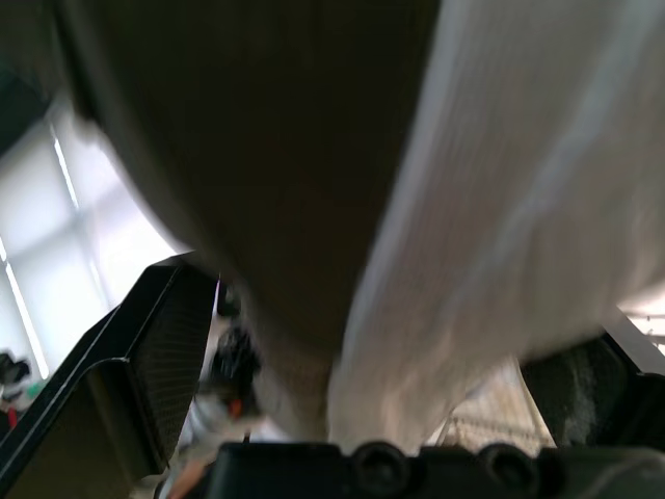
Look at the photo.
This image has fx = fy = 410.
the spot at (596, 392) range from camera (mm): 68
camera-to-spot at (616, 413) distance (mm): 65
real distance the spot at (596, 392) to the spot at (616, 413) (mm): 4
